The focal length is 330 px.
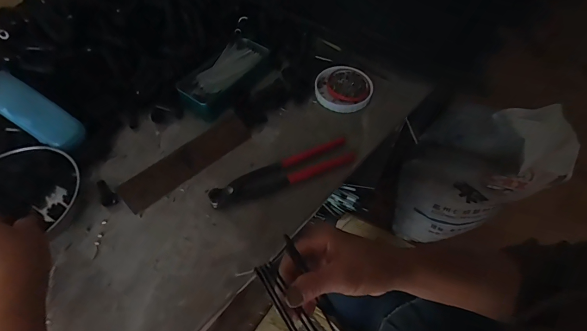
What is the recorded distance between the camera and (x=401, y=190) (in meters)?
1.12

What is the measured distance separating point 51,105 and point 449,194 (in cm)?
98.8

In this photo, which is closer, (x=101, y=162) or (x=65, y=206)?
(x=65, y=206)

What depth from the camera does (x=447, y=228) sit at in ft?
3.77

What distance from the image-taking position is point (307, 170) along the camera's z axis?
1.436 ft

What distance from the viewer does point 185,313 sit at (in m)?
0.35

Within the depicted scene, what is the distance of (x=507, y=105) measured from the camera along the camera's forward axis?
0.83 meters

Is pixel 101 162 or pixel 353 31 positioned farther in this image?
pixel 353 31

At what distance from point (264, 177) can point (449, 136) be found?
2.873 feet

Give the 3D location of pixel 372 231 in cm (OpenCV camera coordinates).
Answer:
(29.6, 24.4, 124.0)

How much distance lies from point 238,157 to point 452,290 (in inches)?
11.97

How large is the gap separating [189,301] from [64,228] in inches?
7.15

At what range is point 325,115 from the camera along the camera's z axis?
516mm

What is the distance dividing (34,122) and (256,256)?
0.34 meters

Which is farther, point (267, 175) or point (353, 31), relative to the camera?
point (353, 31)

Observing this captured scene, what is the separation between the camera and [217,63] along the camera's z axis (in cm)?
52.5

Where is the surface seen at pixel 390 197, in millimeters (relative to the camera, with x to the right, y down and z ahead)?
(337, 111, 1162)

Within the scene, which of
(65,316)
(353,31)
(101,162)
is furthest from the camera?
(353,31)

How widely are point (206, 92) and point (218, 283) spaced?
274mm

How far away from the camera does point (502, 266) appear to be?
0.35 m

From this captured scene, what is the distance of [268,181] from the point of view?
42.7 centimetres

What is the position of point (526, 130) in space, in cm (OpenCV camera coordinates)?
(55.6, -8.2, 79.4)

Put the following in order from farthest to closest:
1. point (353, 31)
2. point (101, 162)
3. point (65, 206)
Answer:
point (353, 31), point (101, 162), point (65, 206)
